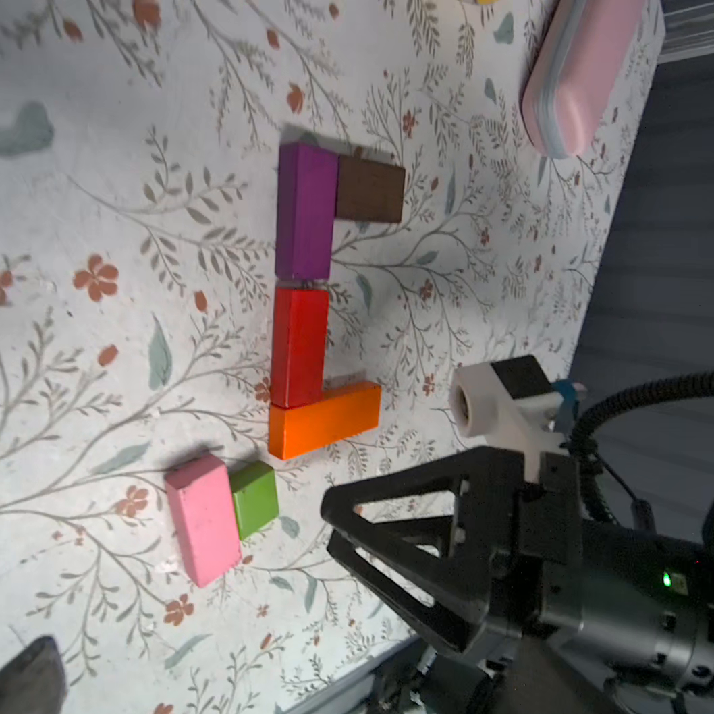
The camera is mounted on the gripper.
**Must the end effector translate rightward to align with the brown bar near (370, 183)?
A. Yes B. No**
A

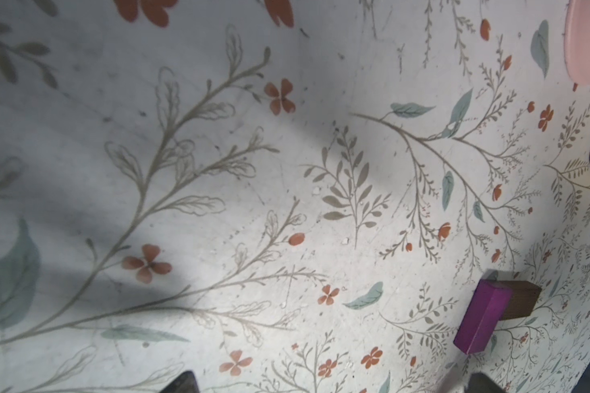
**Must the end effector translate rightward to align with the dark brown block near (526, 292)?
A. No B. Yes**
B

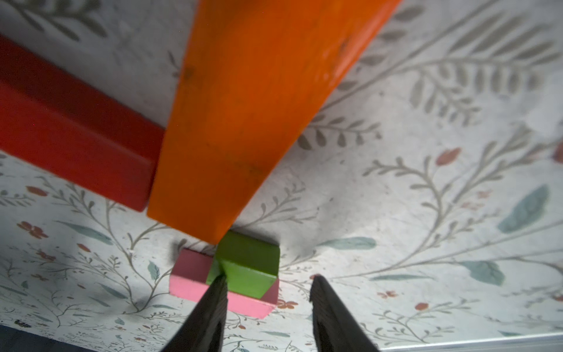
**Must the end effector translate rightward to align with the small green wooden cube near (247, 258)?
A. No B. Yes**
A

